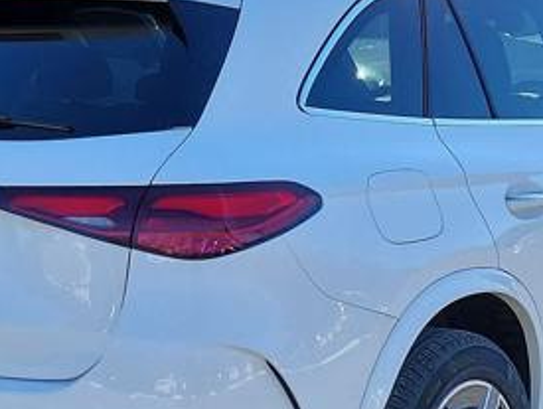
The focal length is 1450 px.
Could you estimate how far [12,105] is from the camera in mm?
3403

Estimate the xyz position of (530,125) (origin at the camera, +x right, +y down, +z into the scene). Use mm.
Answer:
(728, -222, 4088)

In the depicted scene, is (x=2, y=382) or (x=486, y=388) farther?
(x=486, y=388)

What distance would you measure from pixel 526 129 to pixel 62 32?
1340 mm

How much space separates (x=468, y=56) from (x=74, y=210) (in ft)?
4.58

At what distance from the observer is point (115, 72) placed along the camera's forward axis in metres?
3.39

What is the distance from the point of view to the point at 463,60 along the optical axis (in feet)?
13.2

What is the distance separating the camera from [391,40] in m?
3.82

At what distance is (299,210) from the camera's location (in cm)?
321

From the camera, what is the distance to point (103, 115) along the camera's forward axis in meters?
3.30

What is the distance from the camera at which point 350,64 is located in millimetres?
3645

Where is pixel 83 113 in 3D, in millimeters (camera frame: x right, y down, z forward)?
(-426, -206, 3317)

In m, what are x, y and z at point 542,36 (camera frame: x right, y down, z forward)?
(0.82, -0.51, 4.43)

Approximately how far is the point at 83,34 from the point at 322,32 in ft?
1.90

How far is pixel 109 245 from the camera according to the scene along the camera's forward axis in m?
3.11

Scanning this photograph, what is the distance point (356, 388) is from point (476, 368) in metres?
0.50

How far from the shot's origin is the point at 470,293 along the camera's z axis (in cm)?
362

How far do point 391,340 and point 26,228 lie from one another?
2.87 feet

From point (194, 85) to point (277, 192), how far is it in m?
0.33
